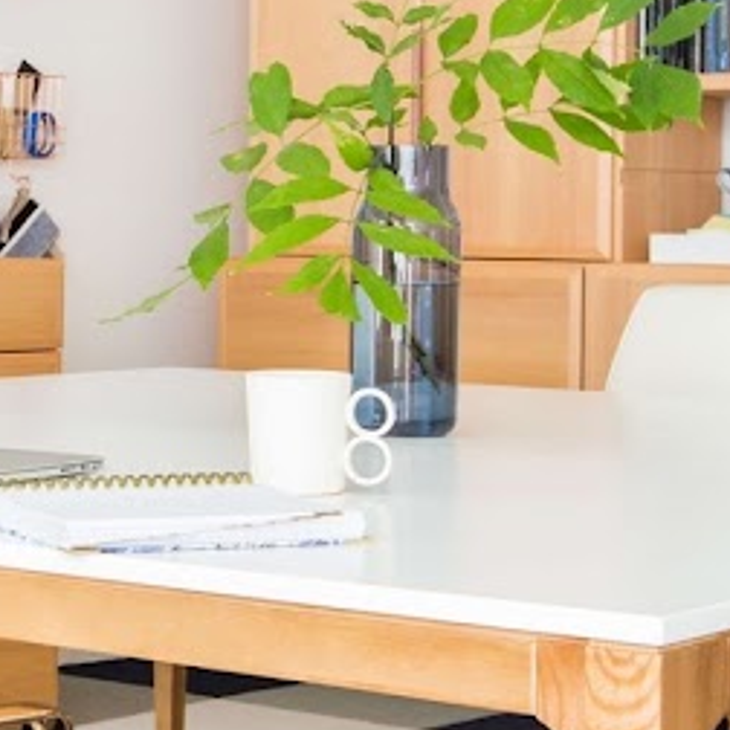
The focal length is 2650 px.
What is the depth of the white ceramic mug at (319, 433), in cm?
230.7
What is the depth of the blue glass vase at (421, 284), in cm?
293.6
